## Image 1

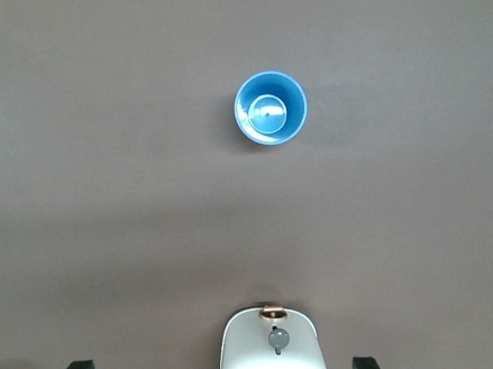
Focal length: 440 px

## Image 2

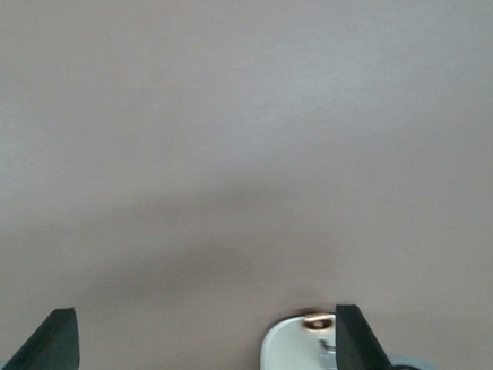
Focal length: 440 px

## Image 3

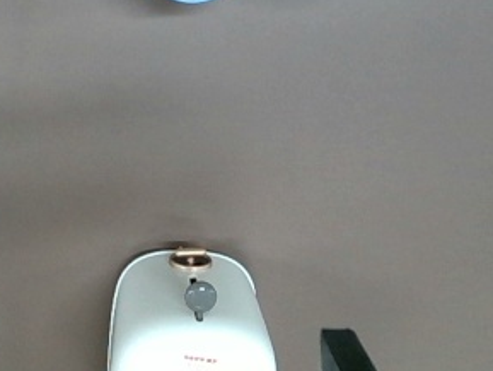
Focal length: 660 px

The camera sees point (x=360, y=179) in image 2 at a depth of 54.5 centimetres.
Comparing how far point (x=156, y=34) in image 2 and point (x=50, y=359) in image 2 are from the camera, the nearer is point (x=50, y=359) in image 2.
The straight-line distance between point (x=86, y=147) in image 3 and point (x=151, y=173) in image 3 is 6.7 centimetres.
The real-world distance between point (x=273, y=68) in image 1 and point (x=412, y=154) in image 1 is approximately 22.8 centimetres.
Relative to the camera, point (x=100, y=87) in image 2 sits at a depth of 54.0 centimetres.
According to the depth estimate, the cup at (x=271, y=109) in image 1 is 58.7 centimetres from the camera.
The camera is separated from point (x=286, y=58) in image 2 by 52.7 centimetres.
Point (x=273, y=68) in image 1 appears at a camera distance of 60.1 centimetres.
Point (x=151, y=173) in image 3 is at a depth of 63.3 centimetres.
